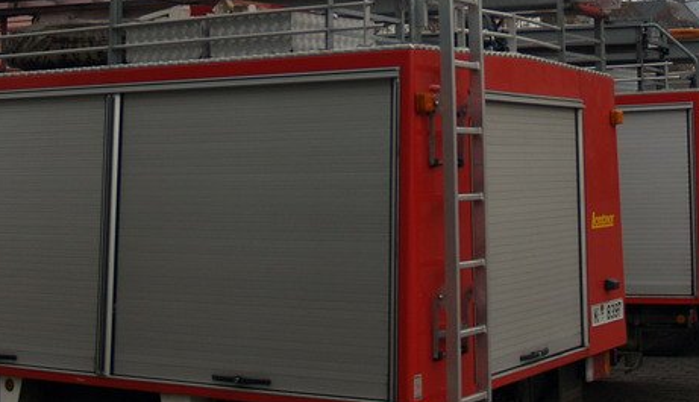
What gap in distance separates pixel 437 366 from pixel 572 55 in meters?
2.78

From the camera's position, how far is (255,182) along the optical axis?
5034mm

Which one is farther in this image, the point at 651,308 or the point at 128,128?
the point at 651,308

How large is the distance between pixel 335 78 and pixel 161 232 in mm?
1133

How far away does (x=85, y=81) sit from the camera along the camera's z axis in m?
5.59

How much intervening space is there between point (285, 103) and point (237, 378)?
1.19m

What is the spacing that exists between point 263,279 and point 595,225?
226cm

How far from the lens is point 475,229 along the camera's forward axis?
16.5 ft

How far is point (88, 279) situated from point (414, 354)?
172 cm

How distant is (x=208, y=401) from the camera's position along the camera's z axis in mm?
5184

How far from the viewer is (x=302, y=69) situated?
491 cm

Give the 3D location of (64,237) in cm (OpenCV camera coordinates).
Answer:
(-137, 17, 559)

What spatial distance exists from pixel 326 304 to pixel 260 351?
1.24ft

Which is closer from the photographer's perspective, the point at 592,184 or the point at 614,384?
the point at 592,184

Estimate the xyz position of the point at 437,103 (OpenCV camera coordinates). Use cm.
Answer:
(36, -40, 478)

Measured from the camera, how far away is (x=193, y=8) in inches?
251

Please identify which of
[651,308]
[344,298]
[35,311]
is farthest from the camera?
[651,308]

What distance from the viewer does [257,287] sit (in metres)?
4.97

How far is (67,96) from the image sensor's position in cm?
566

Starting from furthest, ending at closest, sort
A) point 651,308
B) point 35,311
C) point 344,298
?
point 651,308, point 35,311, point 344,298

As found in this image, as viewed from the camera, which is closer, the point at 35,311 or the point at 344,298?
the point at 344,298

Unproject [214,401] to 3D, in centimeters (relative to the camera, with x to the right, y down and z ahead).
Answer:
(-60, 89, 520)

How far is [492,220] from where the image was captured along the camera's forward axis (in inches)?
208
